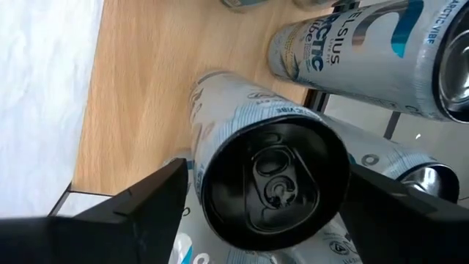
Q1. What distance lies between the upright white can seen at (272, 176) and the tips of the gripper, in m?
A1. 0.021

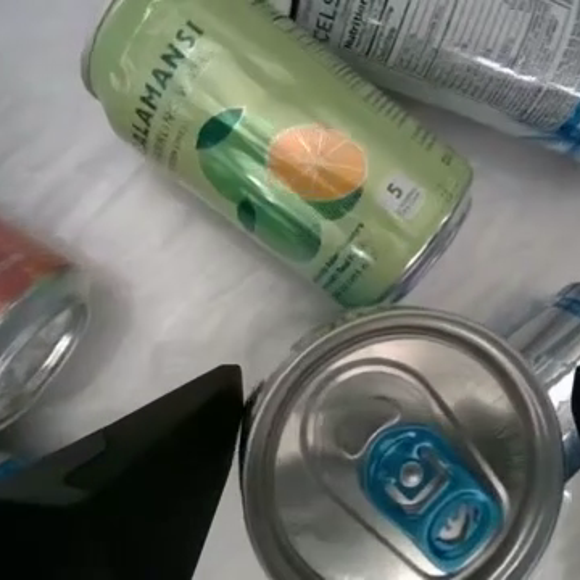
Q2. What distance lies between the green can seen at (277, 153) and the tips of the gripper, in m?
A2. 0.082

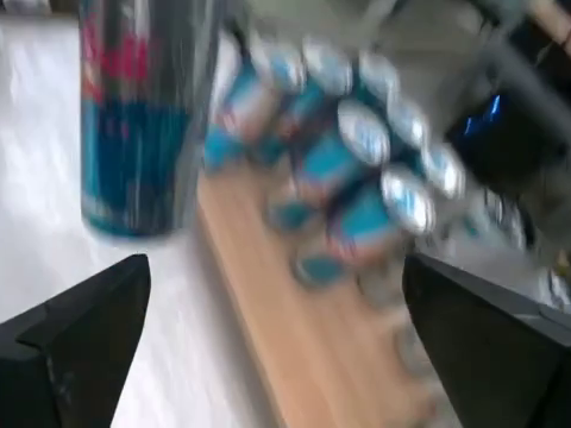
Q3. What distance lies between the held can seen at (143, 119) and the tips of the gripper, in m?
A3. 0.089

